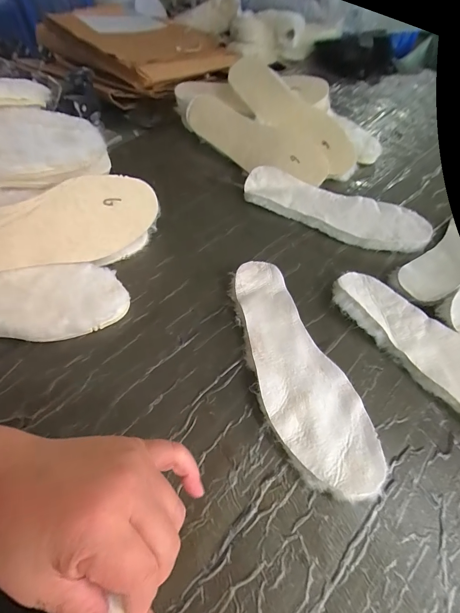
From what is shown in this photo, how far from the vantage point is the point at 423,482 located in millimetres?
298

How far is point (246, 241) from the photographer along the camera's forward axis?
1.562 ft

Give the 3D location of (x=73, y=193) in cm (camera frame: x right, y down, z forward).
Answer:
(-18.4, -13.3, 38.1)

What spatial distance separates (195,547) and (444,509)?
0.22 metres

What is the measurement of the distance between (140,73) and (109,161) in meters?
0.31

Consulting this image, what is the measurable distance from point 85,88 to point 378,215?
55.9cm

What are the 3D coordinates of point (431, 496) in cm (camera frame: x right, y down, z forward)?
(18.1, 17.1, 29.1)

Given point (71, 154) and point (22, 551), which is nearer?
point (22, 551)

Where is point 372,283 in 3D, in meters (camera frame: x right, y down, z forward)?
(0.181, -0.029, 0.412)

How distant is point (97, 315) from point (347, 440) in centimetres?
29.2

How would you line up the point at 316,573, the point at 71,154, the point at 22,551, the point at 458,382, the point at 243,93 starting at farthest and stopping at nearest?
the point at 243,93 → the point at 71,154 → the point at 458,382 → the point at 316,573 → the point at 22,551

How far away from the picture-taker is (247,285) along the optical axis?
0.41 metres

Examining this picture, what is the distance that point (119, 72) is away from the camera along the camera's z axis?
25.77 inches

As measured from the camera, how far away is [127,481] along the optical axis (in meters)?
0.18

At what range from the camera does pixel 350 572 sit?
0.26 metres

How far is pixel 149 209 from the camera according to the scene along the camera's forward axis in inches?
17.06

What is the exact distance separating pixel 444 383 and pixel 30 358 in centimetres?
44.3

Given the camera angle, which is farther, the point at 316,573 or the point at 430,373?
the point at 430,373

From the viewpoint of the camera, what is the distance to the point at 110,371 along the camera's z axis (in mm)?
354

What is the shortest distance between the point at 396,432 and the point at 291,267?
233 millimetres

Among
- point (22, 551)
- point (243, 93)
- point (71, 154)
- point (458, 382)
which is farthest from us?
point (243, 93)

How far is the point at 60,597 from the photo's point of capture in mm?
162

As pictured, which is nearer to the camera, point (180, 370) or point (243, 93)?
point (180, 370)
